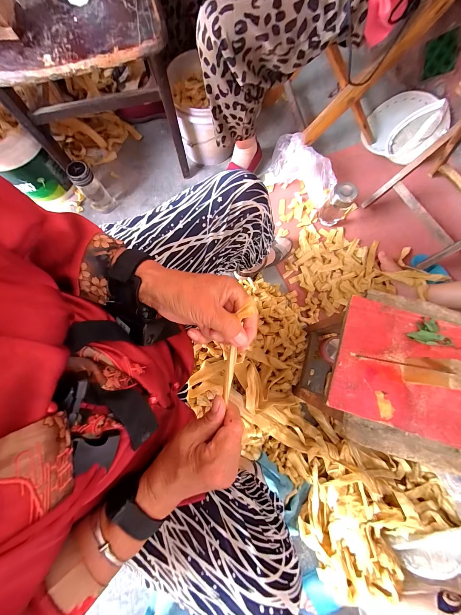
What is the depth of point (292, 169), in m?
0.75
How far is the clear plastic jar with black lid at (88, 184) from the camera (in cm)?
78.3
